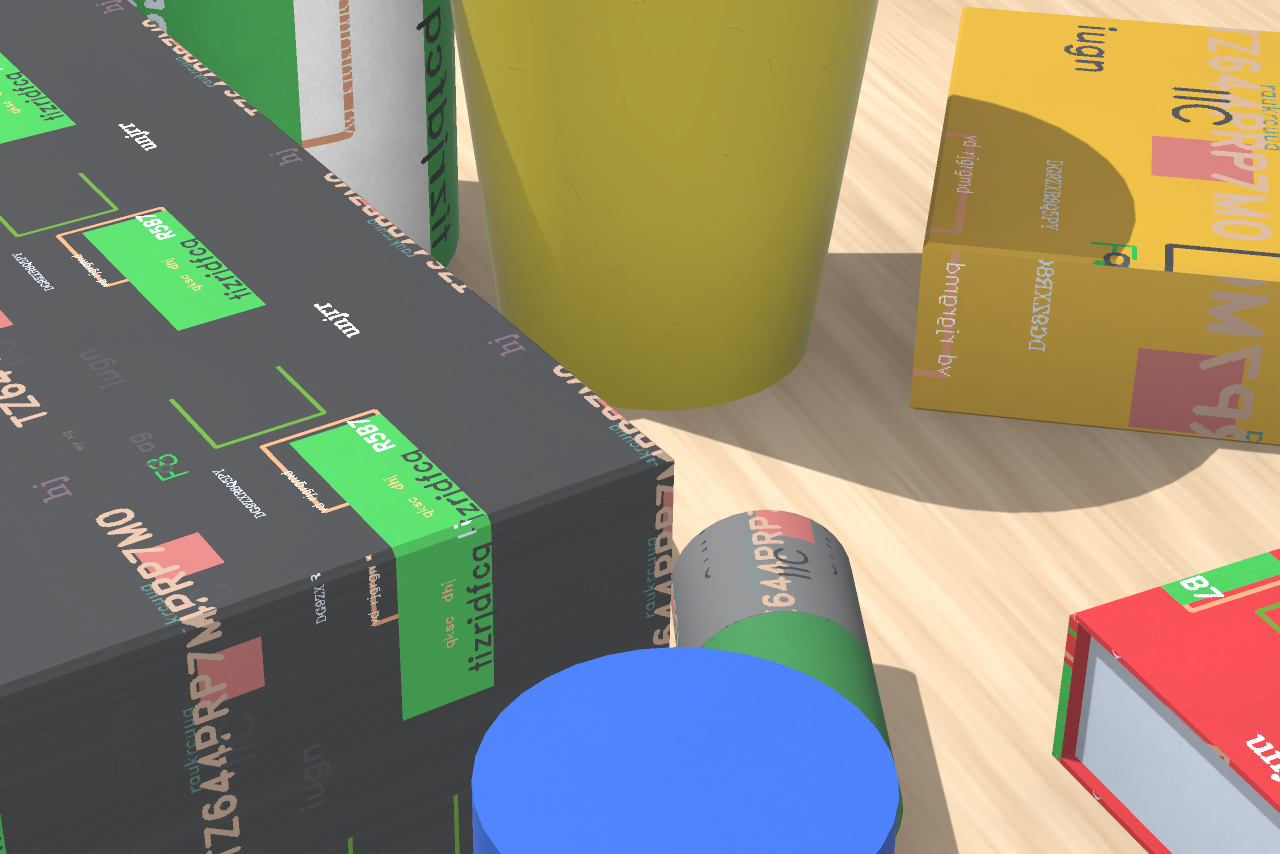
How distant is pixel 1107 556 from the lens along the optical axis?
40.7 cm

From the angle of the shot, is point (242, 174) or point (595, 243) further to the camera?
point (595, 243)

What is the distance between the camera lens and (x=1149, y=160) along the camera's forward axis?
0.450 meters

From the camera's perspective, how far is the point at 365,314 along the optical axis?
0.304 m

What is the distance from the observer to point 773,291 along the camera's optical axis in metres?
0.433

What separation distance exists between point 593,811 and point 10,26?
21.9 cm

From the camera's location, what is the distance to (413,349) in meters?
0.298

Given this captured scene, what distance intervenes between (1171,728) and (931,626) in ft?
0.185

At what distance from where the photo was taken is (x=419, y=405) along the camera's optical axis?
0.288 m

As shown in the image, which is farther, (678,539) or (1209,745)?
(678,539)

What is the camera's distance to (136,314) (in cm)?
30.4

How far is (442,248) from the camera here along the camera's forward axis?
46.6cm

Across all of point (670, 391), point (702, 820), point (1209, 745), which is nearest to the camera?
point (702, 820)

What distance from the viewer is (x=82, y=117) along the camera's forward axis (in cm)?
34.6

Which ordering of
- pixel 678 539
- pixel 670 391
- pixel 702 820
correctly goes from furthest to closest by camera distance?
pixel 670 391
pixel 678 539
pixel 702 820

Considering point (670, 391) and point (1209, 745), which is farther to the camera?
point (670, 391)

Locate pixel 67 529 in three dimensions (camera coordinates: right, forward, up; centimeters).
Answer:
(-5.7, 26.8, -1.0)

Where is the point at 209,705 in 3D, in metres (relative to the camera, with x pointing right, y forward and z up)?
(-0.042, 0.261, -0.027)

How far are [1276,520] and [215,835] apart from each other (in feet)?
0.675

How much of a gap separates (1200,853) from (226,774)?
13.8cm

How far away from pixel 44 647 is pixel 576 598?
5.9 centimetres

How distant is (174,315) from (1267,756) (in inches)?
5.63

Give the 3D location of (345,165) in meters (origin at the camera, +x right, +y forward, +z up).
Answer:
(-0.048, 0.436, 0.043)
